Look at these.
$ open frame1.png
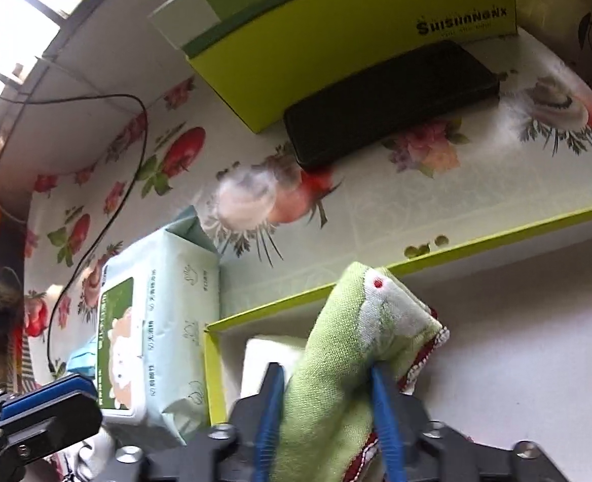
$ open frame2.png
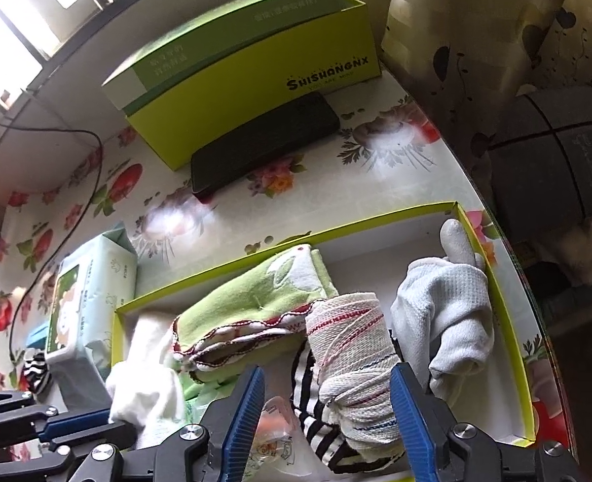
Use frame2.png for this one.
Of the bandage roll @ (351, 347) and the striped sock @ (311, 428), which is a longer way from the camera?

The striped sock.

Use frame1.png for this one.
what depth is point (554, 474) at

Its depth is about 40 millimetres.

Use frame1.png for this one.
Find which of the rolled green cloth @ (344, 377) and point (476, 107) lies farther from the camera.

Probably point (476, 107).

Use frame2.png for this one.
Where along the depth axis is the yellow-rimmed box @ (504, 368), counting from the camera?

Looks like 138 millimetres.

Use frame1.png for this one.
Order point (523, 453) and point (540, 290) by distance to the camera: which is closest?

That would be point (523, 453).

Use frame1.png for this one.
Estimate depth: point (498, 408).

Depth: 108 millimetres.

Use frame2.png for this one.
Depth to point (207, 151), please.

Close to 334 millimetres.

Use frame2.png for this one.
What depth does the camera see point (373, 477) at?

Close to 135 millimetres.

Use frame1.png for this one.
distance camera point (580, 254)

Approximately 113 millimetres.

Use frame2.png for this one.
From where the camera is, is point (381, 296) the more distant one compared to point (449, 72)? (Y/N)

N

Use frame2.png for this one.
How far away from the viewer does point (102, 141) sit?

Its depth is about 480 millimetres.

